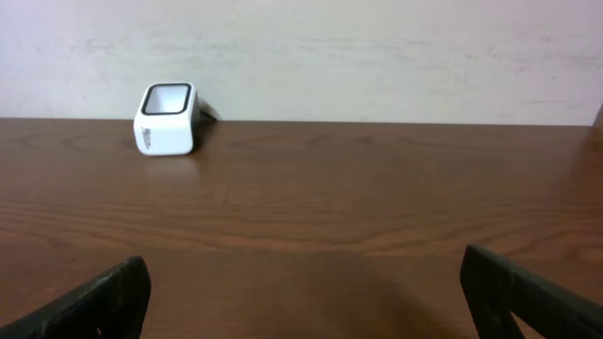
Let me know the depth of the surface at (308,282). Answer in a sentence.
It's about 290mm away.

the surface at (301,145) further from lens than the surface at (352,320)
Reply YES or NO.
YES

Which is nearer to us in this shot, the surface at (458,250) or the surface at (171,32)? Tell me briefly.
The surface at (458,250).

What's the camera's distance to the surface at (63,174)? Answer in a sentence.
I'd estimate 450mm.

Give the depth of the surface at (138,222) relative to the camera. Tell me briefly.
About 360mm.

